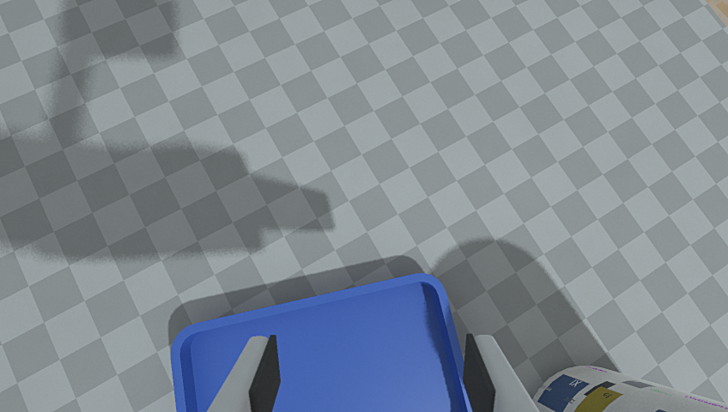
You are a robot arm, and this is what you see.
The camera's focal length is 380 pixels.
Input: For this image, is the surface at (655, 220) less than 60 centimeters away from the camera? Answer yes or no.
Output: Yes.
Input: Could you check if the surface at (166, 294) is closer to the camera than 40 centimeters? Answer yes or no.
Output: Yes.
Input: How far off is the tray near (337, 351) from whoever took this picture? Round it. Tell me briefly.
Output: I'd estimate 20 centimeters.
